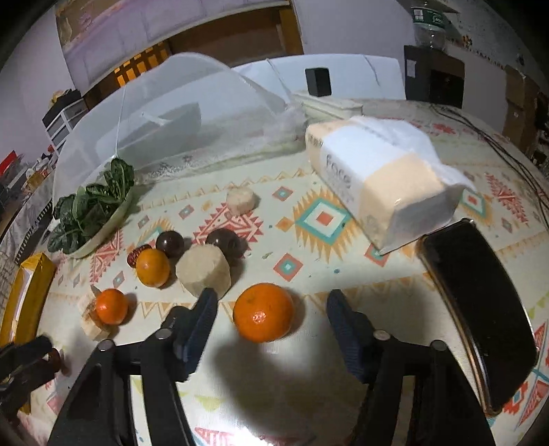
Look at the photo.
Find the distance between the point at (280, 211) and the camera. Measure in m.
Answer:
0.203 m
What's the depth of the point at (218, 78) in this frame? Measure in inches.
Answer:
10.0 in
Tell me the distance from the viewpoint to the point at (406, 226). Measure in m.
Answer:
0.125 m
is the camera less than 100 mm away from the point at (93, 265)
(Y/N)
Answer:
N
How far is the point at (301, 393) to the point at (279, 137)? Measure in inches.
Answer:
10.1 in
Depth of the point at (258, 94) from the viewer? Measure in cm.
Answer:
24.6 cm
